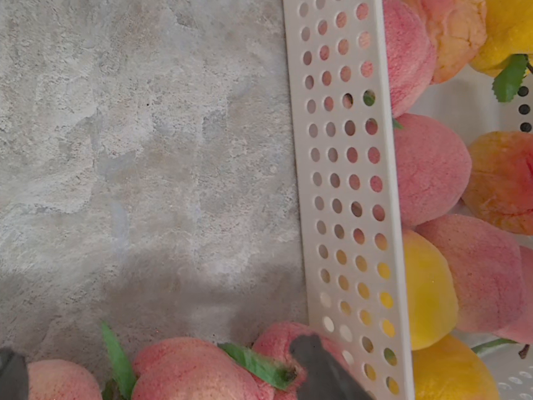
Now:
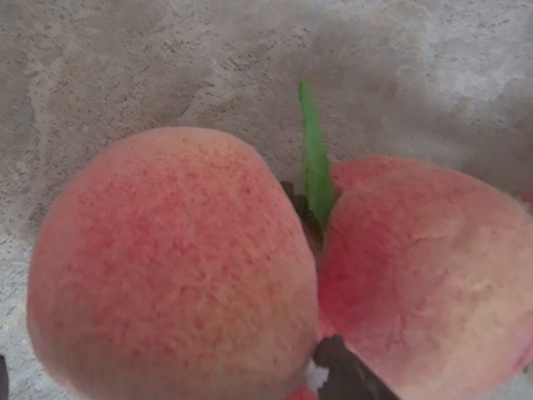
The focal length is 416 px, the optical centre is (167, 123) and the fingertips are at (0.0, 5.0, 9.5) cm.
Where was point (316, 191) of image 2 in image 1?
[123, 380]
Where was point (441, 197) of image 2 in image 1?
[176, 378]
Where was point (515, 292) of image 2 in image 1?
out of view
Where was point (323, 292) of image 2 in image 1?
out of view
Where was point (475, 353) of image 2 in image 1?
out of view
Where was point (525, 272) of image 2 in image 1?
out of view
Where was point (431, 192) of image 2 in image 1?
[172, 376]
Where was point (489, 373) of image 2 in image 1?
out of view
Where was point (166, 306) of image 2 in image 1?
out of view
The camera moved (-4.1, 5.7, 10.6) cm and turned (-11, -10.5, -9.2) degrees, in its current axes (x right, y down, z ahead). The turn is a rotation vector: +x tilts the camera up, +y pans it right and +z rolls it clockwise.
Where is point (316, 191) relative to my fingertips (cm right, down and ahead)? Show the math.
Same point in image 1: (123, 380)
Lens distortion: small
With the camera's turn undone = (123, 380) rotated by (11, 10.5, 9.2) degrees = (169, 275)
Parallax in x = 169 − 316 = -147 px
Pixels from centre = 169 − 167 = 2 px
Depth = (focal length × move right − pixels from centre × move ahead) / parallax = (416 × (-4.1) − 2 × 10.6) / (-147) = (-1705.6 − 21.2) / (-147) = -1726.8 / (-147) = 11.7 cm
Right of the camera = (x − centre x) × depth / focal length = (316 − 167) × 11.7 / 416 = 4.2 cm
Down from the camera = (y − centre y) × depth / focal length = (191 − 123) × 11.7 / 416 = 1.9 cm
Offset = (right, down, depth) − fingertips = (4.2, 1.9, 11.7) − (0.0, 5.0, 9.5) = (4.2, -3.1, 2.2) cm
Between the fingers? no
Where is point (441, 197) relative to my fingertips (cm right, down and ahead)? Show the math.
Same point in image 1: (176, 378)
Lens distortion: small
With the camera's turn undone = (176, 378) rotated by (11, 10.5, 9.2) degrees = (217, 285)
Parallax in x = 217 − 441 = -224 px
Pixels from centre = 217 − 167 = 50 px
Depth = (focal length × move right − pixels from centre × move ahead) / parallax = (416 × (-4.1) − 50 × 10.6) / (-224) = (-1705.6 − 530) / (-224) = -2235.6 / (-224) = 10.0 cm
Right of the camera = (x − centre x) × depth / focal length = (441 − 167) × 10.0 / 416 = 6.6 cm
Down from the camera = (y − centre y) × depth / focal length = (197 − 123) × 10.0 / 416 = 1.8 cm
Offset = (right, down, depth) − fingertips = (6.6, 1.8, 10.0) − (0.0, 5.0, 9.5) = (6.6, -3.2, 0.5) cm
Between the fingers? no
